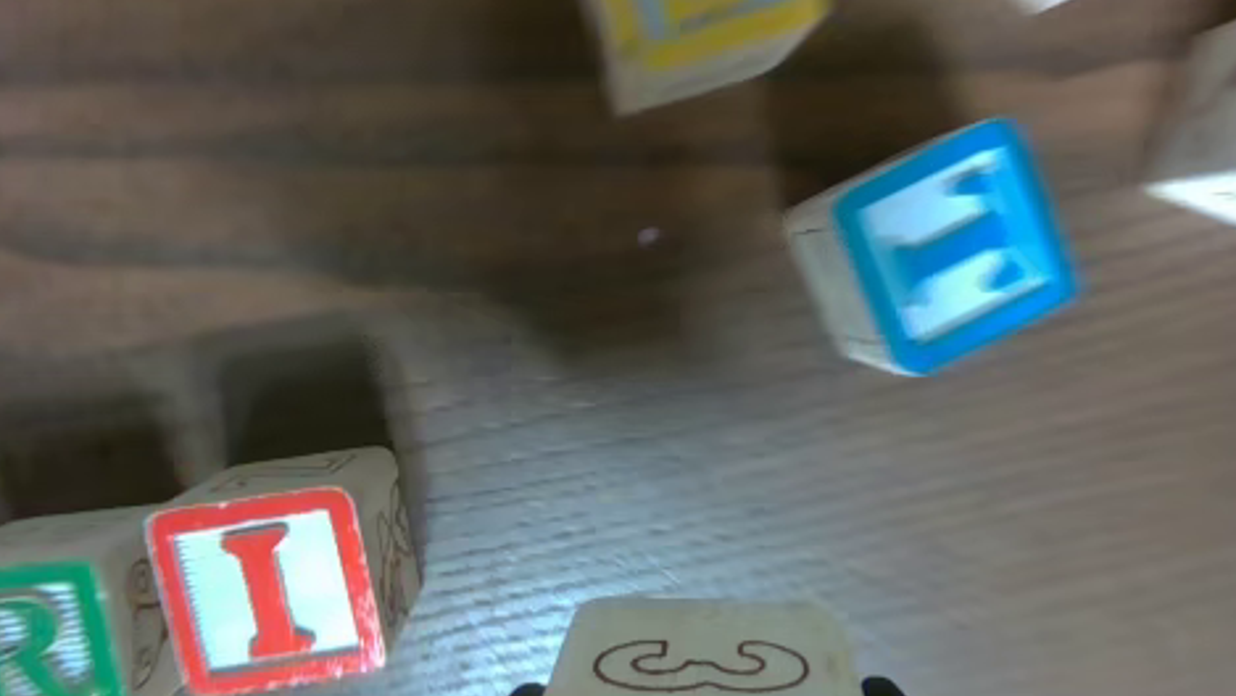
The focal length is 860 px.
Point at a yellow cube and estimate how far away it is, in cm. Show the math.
Position in the image: (699, 17)
Edges: (599, 34), (805, 34)
Size in pixels = 805 - 599 = 206 px
True size ≈ 2.9 cm
Depth = focal length * true size / size in pixels = 860 * 2.9 / 206 = 12.1 cm
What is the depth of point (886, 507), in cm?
16.7
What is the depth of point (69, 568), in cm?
12.3
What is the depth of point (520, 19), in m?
0.144
